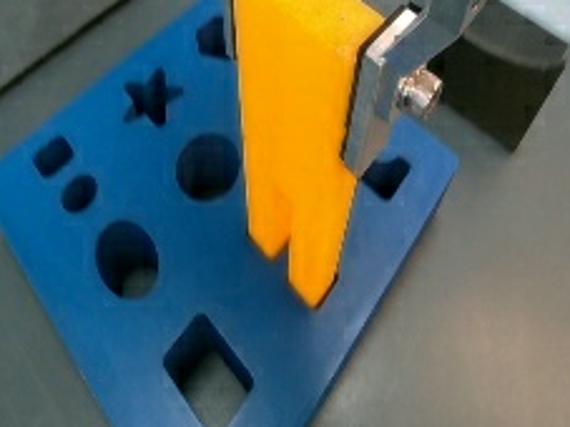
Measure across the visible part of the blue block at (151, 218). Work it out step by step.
Real size ≈ 23.0 cm
Edge pixels: (30, 138), (351, 349)
Size in pixels = √((351 - 30)² + (349 - 138)²) = 384 px
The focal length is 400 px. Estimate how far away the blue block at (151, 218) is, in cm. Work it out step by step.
Depth = focal length × real size / size in pixels = 400 × 23.0 / 384 = 24.0 cm
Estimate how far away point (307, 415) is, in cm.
18.8
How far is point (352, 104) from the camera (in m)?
0.12
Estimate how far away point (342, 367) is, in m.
0.22
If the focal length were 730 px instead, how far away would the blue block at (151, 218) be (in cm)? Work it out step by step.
Depth = focal length × real size / size in pixels = 730 × 23.0 / 384 = 43.7 cm
